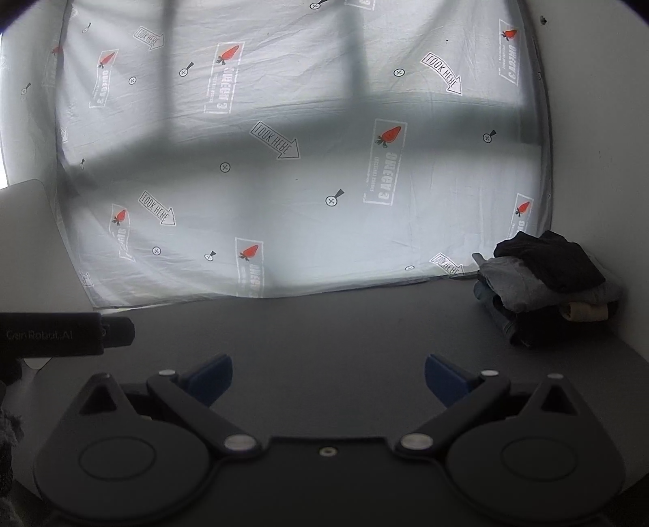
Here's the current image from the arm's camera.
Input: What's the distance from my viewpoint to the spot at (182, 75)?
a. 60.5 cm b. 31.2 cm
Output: a. 60.5 cm
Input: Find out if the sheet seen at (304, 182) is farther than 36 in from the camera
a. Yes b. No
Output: b. No
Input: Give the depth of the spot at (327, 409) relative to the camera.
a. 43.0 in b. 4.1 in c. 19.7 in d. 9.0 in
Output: c. 19.7 in
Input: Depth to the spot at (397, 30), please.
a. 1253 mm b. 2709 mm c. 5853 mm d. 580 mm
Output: d. 580 mm
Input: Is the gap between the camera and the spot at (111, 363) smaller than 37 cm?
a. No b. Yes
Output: a. No
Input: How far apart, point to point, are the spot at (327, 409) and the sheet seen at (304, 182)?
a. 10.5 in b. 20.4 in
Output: b. 20.4 in
